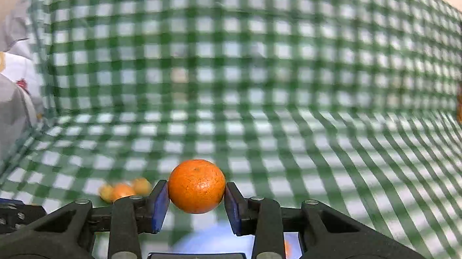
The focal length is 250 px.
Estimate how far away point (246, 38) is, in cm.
53.3
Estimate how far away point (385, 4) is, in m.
0.47
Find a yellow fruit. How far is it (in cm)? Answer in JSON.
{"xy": [142, 185], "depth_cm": 36.6}
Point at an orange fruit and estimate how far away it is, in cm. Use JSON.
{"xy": [196, 184], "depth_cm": 13.6}
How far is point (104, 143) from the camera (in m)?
0.48
